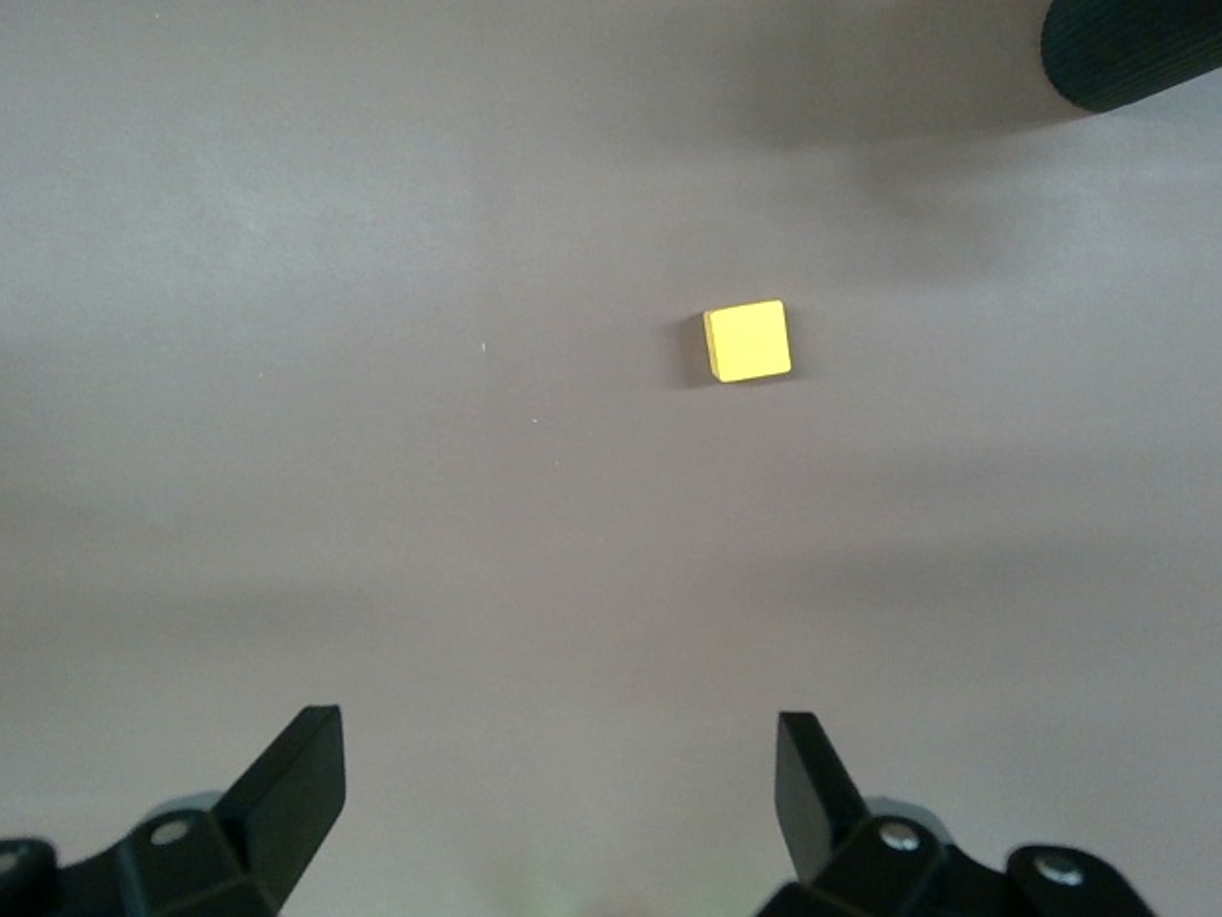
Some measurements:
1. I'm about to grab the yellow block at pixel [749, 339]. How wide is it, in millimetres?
53 millimetres.
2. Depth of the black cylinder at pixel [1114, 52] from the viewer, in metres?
0.450 metres.
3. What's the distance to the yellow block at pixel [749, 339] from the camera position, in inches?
19.9 inches.
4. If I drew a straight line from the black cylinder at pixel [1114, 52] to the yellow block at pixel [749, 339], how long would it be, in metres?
0.278 metres.
